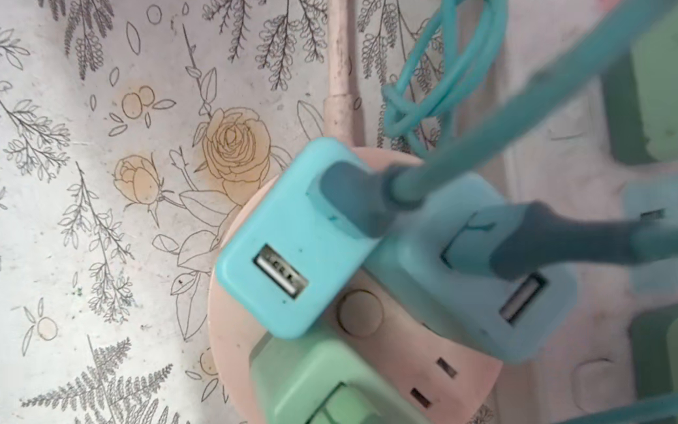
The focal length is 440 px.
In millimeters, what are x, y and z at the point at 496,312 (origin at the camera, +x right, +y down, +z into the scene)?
(34, 22, 109)

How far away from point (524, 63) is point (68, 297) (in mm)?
174

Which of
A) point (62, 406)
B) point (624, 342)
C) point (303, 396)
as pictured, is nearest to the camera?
point (303, 396)

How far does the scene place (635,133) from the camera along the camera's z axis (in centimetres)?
15.8

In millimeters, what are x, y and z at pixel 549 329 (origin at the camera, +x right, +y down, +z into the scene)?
(45, 26, 113)

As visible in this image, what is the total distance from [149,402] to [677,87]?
0.612 feet

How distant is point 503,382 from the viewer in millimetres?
181

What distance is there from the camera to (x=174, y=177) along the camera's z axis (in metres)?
0.161

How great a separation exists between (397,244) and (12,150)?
5.66 inches

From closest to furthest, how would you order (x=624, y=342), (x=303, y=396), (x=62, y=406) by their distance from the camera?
(x=303, y=396) < (x=62, y=406) < (x=624, y=342)

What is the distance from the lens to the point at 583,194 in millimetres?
166

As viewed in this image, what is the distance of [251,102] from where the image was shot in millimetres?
170

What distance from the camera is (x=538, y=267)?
0.086 metres

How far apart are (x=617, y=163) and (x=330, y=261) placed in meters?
0.113

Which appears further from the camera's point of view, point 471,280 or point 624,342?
point 624,342

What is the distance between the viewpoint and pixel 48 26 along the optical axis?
15.1 cm

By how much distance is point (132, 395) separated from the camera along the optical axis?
0.503 feet

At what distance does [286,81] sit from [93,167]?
0.261ft

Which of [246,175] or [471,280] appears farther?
[246,175]

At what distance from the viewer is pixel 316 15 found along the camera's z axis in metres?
0.177

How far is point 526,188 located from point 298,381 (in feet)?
0.335

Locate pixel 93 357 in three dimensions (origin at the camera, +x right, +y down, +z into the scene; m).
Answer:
(-0.095, 0.053, 0.150)

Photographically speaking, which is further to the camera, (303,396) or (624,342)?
(624,342)
